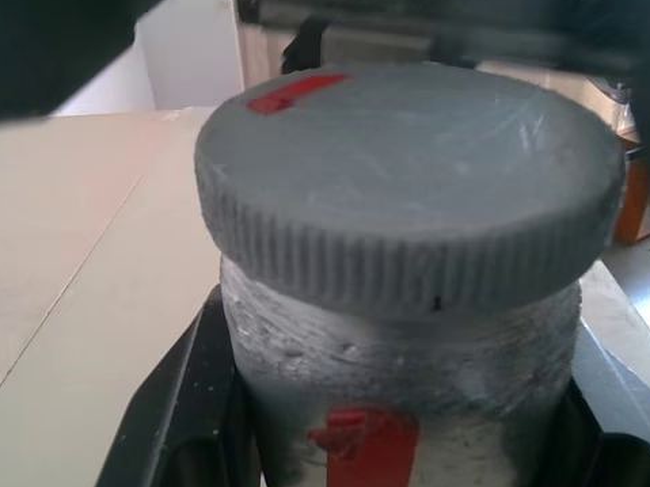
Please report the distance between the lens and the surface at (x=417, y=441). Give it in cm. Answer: ~6.0cm.
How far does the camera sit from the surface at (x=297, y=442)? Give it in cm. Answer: ~6.4cm.
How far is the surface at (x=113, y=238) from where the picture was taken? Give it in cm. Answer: ~45.1cm.
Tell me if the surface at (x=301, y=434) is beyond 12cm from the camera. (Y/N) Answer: N.
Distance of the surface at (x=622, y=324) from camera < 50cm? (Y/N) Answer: Y.
